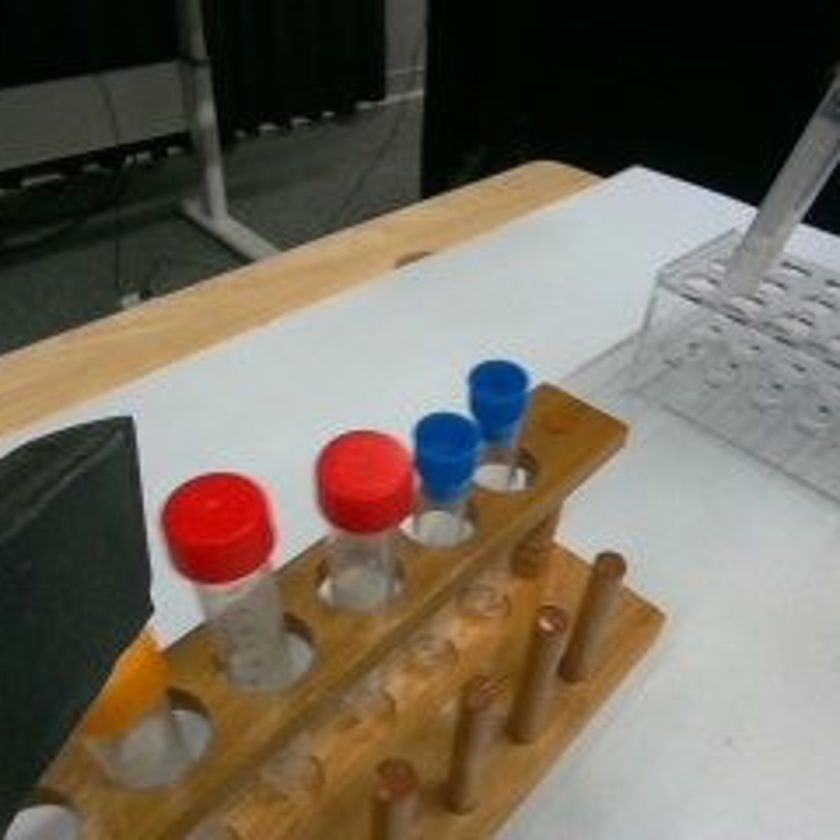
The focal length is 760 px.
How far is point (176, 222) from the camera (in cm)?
190.3
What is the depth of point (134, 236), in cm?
183.9
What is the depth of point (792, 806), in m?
0.240
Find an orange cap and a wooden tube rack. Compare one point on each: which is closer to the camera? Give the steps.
Orange cap: at (134, 680), depth ≈ 12.9 cm
Wooden tube rack: at (575, 435), depth ≈ 24.4 cm
Depths: 12.9 < 24.4
Closer to the camera: orange cap
